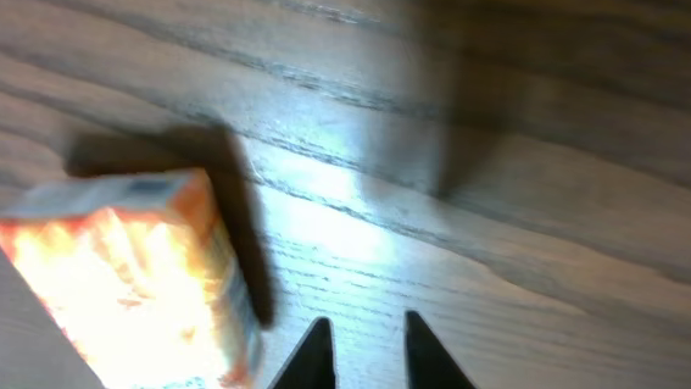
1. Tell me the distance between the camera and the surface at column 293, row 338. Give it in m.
Looks like 0.145 m.
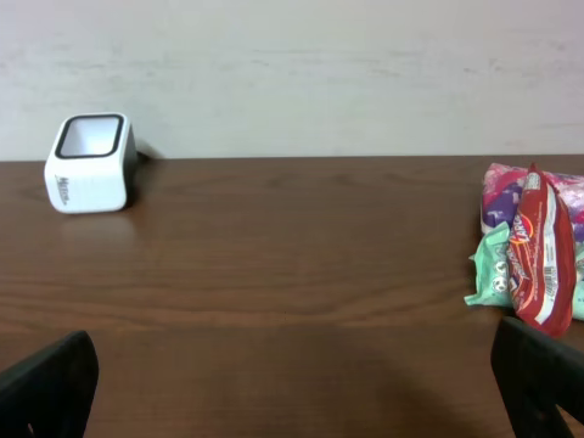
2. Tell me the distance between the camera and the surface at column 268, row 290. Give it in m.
Looks like 0.357 m.
